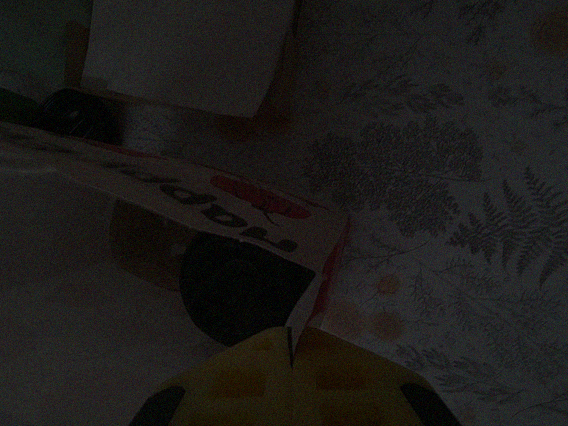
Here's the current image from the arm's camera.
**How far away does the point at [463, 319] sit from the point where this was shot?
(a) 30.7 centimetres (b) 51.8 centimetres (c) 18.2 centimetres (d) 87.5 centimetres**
a

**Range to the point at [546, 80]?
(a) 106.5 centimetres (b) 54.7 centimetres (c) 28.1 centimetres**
c

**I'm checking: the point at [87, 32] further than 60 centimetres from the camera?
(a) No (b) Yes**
a

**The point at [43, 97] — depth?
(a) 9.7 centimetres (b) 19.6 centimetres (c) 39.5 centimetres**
c

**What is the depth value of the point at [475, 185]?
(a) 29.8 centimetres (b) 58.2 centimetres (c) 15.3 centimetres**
a

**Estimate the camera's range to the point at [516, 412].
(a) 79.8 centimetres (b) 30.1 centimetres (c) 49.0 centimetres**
b

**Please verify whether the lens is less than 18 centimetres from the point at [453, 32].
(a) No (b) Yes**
a

